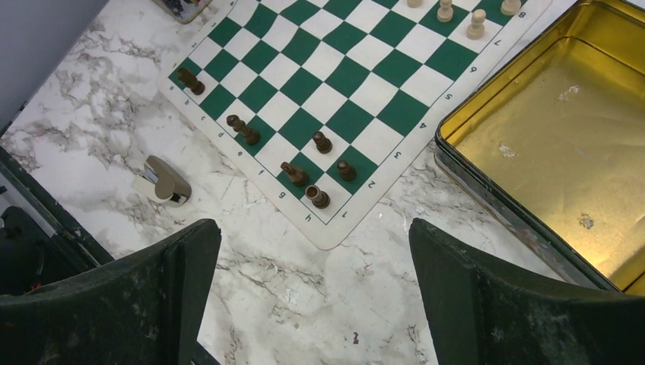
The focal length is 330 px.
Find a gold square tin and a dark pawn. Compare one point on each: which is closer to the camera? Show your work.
Gold square tin: pixel (541, 141), depth ≈ 27.6 cm
Dark pawn: pixel (186, 77), depth ≈ 37.7 cm
Comparison: 27.6 < 37.7
Closer: gold square tin
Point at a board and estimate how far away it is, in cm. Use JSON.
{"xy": [350, 68], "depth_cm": 35.2}
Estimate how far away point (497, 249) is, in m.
0.265
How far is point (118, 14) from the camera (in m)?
0.501
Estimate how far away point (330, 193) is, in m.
0.317
